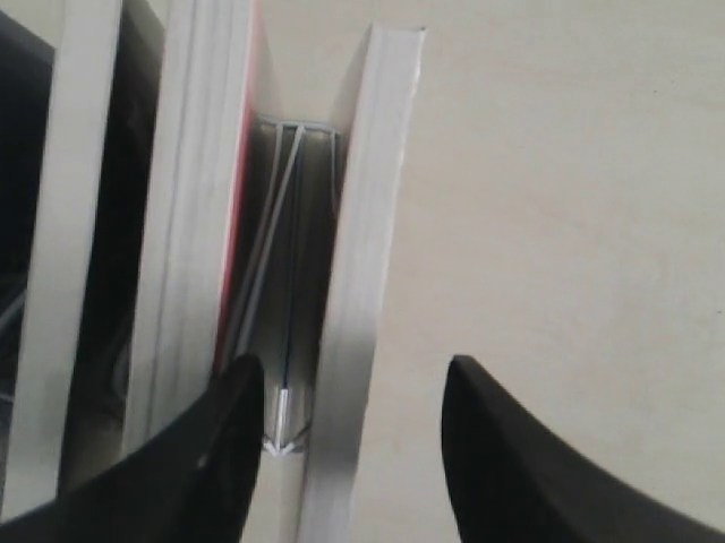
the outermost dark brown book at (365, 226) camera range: 11.7 centimetres
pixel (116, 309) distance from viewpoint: 13.9 centimetres
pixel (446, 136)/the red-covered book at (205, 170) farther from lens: Pixel (446, 136)
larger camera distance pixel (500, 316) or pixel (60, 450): Pixel (500, 316)
